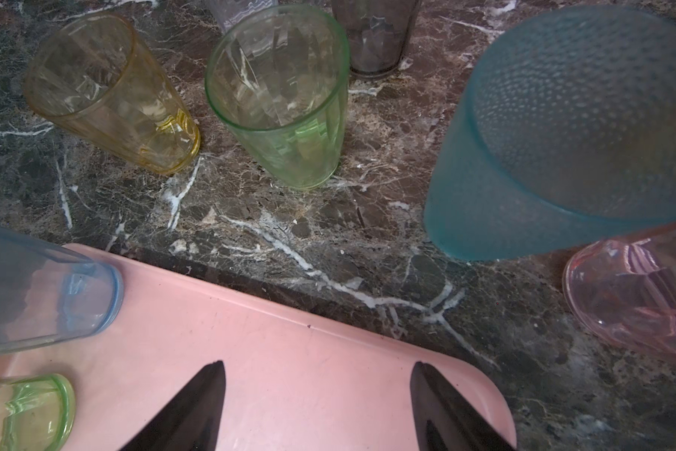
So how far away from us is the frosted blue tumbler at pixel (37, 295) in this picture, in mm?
~156 mm.
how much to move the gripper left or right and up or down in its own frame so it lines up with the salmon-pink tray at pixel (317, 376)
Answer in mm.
Right by 3 mm, down by 76 mm.
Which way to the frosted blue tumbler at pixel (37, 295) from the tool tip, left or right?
Left.
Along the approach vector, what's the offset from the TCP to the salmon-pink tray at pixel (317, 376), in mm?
~55 mm.
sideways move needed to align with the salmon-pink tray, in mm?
Right by 3 mm.
